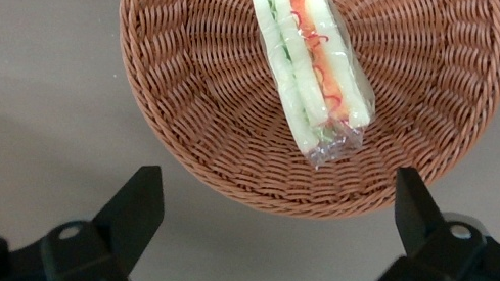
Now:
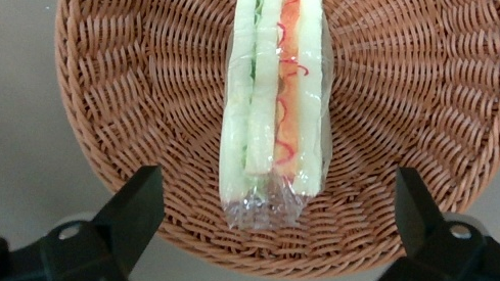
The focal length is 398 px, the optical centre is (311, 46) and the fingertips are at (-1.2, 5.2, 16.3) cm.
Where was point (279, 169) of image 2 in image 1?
[334, 115]
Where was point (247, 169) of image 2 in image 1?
[311, 123]
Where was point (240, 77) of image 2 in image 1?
[280, 61]
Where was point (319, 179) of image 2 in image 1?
[367, 111]
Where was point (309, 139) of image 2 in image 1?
[347, 85]
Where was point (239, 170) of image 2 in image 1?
[306, 126]
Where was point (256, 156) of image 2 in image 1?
[313, 111]
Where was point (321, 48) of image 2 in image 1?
[331, 16]
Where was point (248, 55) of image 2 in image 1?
[279, 44]
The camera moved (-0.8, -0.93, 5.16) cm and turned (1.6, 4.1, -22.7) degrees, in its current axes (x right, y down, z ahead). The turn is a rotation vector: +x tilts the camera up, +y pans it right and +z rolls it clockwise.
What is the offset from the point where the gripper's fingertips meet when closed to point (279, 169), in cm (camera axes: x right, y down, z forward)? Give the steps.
In image 1: (334, 115)
Lens distortion: small
With the camera's turn undone = (334, 115) rotated by (-1.6, -4.1, 22.7) degrees = (276, 124)
Disparity in y = 124 − 169 = -45 px
Pixels from centre = 124 − 46 = 78 px
Depth = (focal length × move down − pixels from centre × move ahead) ÷ disparity = (398 × (-0.93) − 78 × 5.16) ÷ (-45) = (-370.14 − 402.48) ÷ (-45) = -772.62 ÷ (-45) = 17.2 cm
Right of the camera = (x − centre x) × depth ÷ focal length = (279 − 311) × 17.2 ÷ 398 = -1.4 cm
Down from the camera = (y − centre y) × depth ÷ focal length = (169 − 46) × 17.2 ÷ 398 = 5.3 cm
Offset = (right, down, depth) − fingertips = (-1.4, 5.3, 17.2) − (-1.2, 5.2, 16.3) = (-0.2, 0.1, 0.9) cm
Between the fingers? maybe
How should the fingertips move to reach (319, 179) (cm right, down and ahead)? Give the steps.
In image 1: (367, 111)
Lens distortion: small
With the camera's turn undone = (367, 111) rotated by (-1.6, -4.1, 22.7) degrees = (308, 133)
Disparity in y = 133 − 179 = -46 px
Pixels from centre = 133 − 46 = 87 px
Depth = (focal length × move down − pixels from centre × move ahead) ÷ disparity = (398 × (-0.93) − 87 × 5.16) ÷ (-46) = (-370.14 − 448.92) ÷ (-46) = -819.06 ÷ (-46) = 17.8 cm
Right of the camera = (x − centre x) × depth ÷ focal length = (319 − 311) × 17.8 ÷ 398 = 0.4 cm
Down from the camera = (y − centre y) × depth ÷ focal length = (179 − 46) × 17.8 ÷ 398 = 5.9 cm
Offset = (right, down, depth) − fingertips = (0.4, 5.9, 17.8) − (-1.2, 5.2, 16.3) = (1.6, 0.7, 1.5) cm
Between the fingers? maybe
